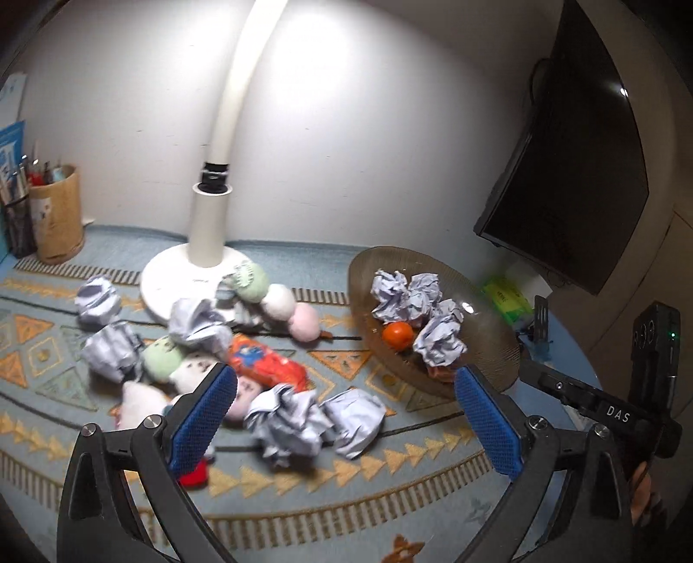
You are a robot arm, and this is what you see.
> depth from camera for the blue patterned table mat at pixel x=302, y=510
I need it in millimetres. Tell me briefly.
Measured from the camera, the blue patterned table mat at pixel x=302, y=510 is 154 mm away.
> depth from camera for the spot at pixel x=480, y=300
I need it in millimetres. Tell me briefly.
Measured from the camera, the spot at pixel x=480, y=300 is 401 mm away.
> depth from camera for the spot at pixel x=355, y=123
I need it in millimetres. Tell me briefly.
Measured from the camera, the spot at pixel x=355, y=123 is 313 mm away.
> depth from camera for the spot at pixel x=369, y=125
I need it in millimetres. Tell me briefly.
Measured from the camera, the spot at pixel x=369, y=125 is 319 mm away.
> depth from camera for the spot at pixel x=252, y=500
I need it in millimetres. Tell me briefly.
Measured from the camera, the spot at pixel x=252, y=500 is 148 mm away.
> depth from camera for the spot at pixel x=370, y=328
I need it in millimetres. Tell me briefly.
Measured from the camera, the spot at pixel x=370, y=328 is 248 mm away.
